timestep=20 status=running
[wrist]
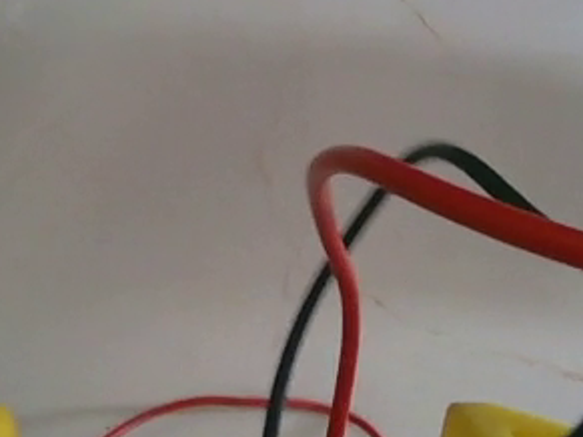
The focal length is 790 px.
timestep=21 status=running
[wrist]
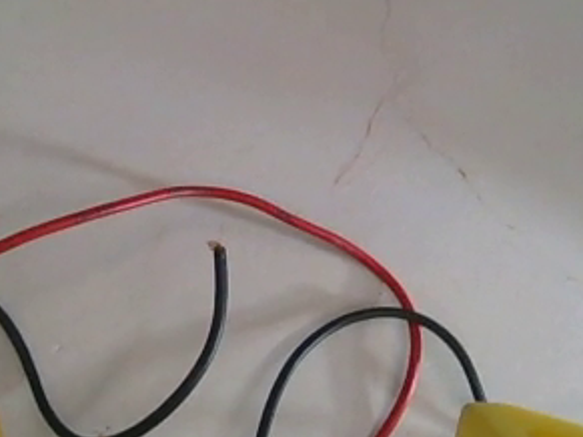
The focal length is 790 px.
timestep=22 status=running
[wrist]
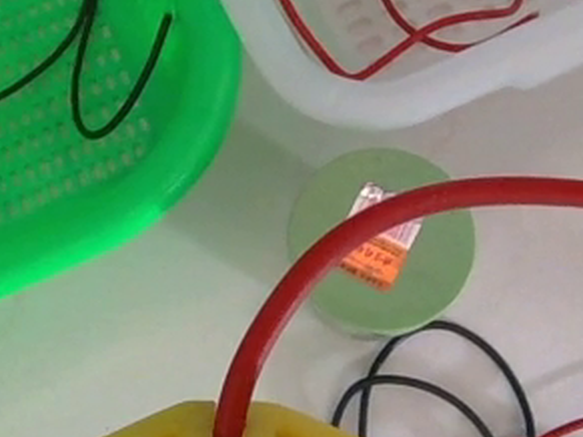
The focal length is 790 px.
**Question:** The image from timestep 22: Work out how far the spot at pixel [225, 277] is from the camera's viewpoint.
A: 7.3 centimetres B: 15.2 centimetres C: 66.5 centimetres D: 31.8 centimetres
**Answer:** D

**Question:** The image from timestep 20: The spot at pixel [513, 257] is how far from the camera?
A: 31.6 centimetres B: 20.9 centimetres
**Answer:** A

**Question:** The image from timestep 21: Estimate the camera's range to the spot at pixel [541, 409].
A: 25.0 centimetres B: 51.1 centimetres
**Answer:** A

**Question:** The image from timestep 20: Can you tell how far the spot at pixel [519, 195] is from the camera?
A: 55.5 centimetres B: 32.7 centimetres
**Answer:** B

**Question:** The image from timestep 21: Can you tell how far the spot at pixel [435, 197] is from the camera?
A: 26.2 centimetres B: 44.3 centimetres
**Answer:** A

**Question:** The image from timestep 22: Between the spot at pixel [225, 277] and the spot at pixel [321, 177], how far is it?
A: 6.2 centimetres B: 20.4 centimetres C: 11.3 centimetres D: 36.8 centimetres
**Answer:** C

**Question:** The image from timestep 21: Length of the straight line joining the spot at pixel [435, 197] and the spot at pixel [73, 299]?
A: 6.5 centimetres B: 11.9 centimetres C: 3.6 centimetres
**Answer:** B

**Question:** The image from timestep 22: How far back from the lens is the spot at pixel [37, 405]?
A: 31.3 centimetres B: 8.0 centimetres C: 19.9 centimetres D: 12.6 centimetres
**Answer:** A

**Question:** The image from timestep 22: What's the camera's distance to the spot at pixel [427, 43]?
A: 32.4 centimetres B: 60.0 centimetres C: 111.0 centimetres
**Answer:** A

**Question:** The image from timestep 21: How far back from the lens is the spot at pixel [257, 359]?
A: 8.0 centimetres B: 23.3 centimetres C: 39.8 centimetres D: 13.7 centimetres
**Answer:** B

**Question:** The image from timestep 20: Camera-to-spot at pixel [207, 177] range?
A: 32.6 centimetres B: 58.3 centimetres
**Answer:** A

